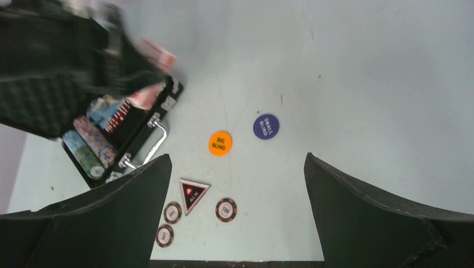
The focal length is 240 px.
- end effector approach offset of the case handle: 18.8 cm
- end effector to the orange button axial: 20.2 cm
- side offset from the fingertips to the case handle: Left by 23.5 cm
